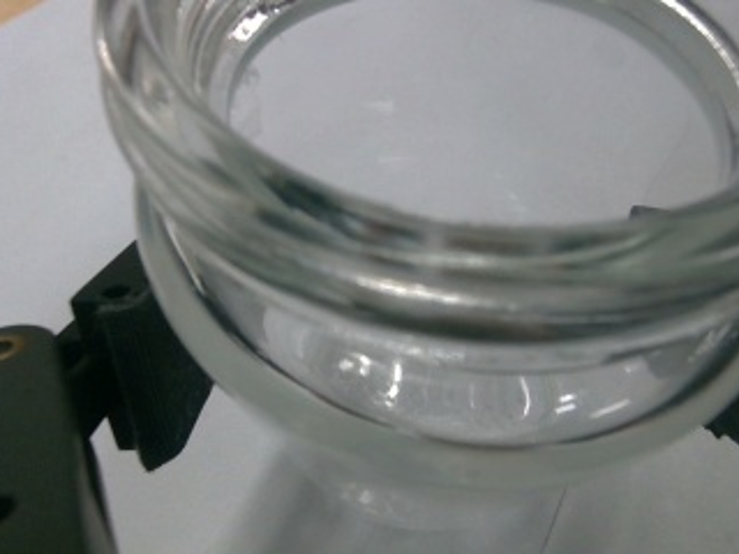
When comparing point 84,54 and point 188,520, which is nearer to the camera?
point 188,520

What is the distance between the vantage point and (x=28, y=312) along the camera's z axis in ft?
0.54

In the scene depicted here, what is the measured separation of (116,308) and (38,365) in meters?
0.01

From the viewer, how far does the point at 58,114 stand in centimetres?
21.4

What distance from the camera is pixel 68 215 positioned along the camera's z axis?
0.608 ft

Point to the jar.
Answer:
[467, 231]

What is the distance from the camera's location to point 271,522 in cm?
13.0

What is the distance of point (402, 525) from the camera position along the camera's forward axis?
0.377 feet

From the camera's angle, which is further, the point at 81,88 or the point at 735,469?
the point at 81,88

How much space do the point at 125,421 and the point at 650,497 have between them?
0.423 feet

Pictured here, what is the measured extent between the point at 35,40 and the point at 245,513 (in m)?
0.24

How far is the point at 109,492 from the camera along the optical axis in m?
0.14

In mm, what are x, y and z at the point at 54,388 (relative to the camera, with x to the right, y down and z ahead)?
(-39, 14, 65)

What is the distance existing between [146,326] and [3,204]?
15.2cm

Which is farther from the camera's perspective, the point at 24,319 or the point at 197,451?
the point at 24,319

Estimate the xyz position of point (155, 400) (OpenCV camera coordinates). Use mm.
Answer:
(-33, 19, 81)

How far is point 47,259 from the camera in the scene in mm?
175

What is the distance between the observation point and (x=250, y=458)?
5.47 inches
